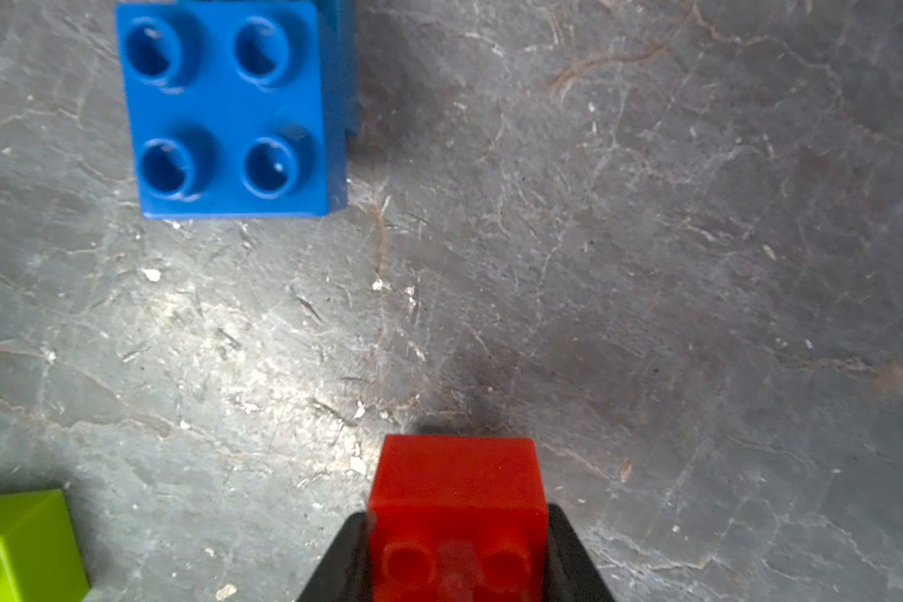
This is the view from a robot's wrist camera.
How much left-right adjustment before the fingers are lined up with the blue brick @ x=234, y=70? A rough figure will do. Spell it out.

left: thirty-five millimetres

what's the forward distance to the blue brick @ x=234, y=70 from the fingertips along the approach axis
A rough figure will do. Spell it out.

sixteen millimetres

